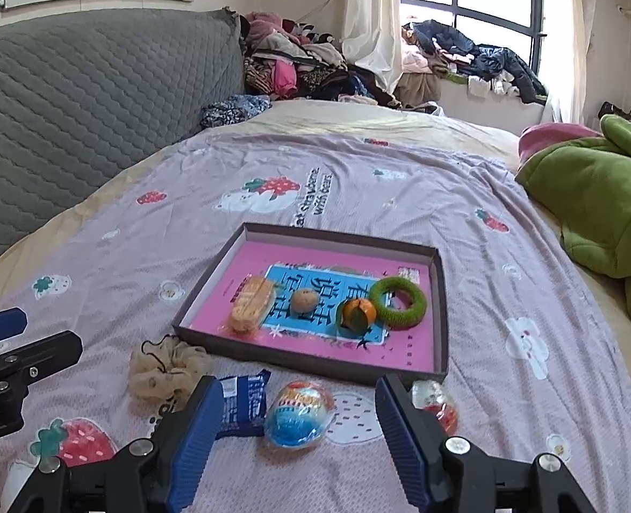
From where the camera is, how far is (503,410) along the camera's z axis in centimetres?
27.0

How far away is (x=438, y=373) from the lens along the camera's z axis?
287mm

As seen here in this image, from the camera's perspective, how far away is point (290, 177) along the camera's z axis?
0.707m

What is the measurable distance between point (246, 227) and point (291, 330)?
211 millimetres

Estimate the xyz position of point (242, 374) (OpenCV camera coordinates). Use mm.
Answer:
(-75, 120, 317)

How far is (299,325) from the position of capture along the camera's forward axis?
37.7 centimetres

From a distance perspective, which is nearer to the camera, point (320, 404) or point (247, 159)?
point (320, 404)

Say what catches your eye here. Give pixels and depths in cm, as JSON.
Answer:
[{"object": "wrapped egg", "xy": [299, 412], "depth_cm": 23.1}]

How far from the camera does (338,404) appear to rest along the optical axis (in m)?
0.289

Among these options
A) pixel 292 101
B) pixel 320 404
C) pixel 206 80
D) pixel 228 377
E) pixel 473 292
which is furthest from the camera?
pixel 292 101

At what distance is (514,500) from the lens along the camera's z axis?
5.5cm

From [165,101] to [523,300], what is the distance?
1240 mm

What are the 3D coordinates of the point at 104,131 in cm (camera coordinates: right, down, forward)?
(-61.4, -39.3, 78.6)

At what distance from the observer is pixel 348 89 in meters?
1.813

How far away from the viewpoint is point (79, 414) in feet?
0.819

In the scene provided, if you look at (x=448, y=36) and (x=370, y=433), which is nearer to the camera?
(x=370, y=433)

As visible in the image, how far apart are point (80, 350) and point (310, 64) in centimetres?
202.3

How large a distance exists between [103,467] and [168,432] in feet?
0.072
